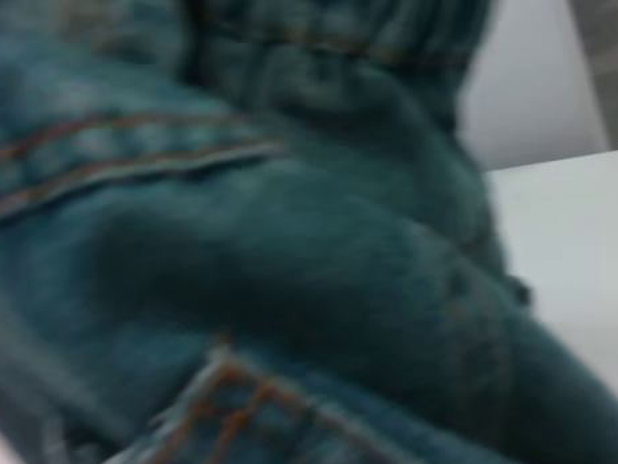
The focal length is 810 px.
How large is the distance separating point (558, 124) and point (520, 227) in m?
0.162

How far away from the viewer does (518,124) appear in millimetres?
677

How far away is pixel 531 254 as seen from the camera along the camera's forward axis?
0.494 m

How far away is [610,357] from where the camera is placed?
1.201ft

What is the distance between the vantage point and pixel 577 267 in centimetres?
45.7

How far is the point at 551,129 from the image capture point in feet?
2.184

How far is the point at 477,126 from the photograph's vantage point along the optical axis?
0.697 m

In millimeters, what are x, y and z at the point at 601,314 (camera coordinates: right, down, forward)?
(140, 40, 402)

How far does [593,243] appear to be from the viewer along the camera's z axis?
47.8 centimetres

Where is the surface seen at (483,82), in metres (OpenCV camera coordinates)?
(0.143, -0.123, 0.679)

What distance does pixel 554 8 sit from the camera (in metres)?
0.627

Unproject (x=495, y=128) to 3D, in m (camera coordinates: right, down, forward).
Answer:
(0.155, -0.087, 0.689)

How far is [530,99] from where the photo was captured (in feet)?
2.180
